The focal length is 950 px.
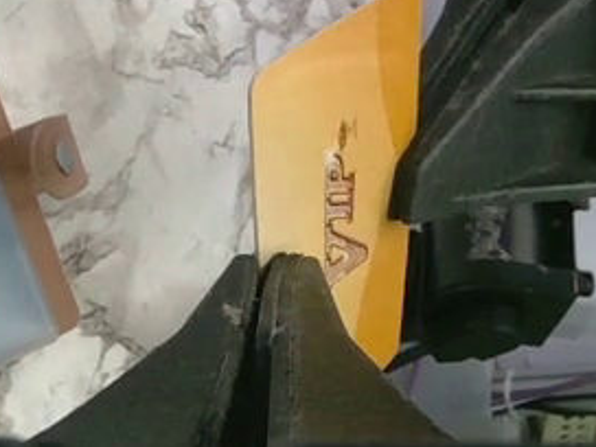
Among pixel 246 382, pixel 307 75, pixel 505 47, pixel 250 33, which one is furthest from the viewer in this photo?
pixel 250 33

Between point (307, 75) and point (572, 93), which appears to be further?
point (572, 93)

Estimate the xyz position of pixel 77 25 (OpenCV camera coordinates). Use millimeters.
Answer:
(-91, -82, 389)

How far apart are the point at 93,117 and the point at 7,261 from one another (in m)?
0.127

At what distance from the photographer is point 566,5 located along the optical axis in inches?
7.41

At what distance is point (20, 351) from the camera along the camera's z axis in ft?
0.942

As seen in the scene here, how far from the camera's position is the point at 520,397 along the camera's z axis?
86.5cm

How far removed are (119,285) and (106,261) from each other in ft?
0.042

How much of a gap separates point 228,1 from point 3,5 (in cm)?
17.8

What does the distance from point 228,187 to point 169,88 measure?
65 millimetres

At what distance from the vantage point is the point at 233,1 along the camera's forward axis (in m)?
0.515

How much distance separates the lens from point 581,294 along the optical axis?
0.458m

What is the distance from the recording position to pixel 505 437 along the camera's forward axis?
34.38 inches

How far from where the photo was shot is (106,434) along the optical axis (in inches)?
3.13

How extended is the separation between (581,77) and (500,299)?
10.13 inches

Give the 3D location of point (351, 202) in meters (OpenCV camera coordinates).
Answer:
(0.010, -0.004, 0.172)

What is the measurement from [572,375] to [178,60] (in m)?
0.521

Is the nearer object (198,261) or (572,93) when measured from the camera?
(572,93)

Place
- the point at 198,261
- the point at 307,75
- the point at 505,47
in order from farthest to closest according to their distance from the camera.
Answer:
the point at 198,261 > the point at 505,47 > the point at 307,75

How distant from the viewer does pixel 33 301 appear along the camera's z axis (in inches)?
11.17

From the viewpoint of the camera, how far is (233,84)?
50.4cm

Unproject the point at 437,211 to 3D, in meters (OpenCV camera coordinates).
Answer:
(0.027, -0.003, 0.186)

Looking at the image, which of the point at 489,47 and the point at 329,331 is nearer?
the point at 329,331
